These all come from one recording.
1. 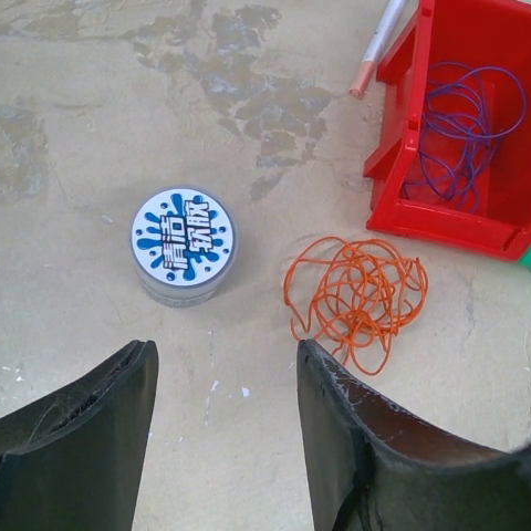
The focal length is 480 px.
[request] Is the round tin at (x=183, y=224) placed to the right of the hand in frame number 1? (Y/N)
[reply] N
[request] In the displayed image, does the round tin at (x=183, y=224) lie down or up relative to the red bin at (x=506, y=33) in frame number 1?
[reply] down
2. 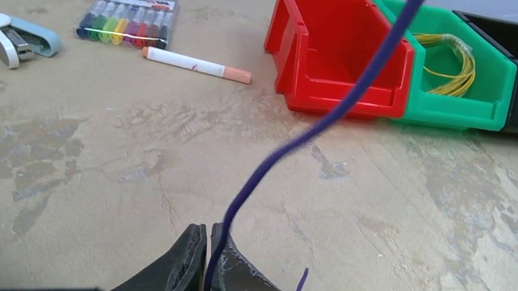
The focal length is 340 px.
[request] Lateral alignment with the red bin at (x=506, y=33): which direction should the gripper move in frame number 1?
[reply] right
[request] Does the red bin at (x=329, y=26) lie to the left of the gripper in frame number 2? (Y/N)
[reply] N
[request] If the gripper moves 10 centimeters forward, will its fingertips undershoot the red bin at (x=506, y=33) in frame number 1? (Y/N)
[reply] Y
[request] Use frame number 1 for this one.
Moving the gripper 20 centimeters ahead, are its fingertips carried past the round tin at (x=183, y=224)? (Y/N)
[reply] Y
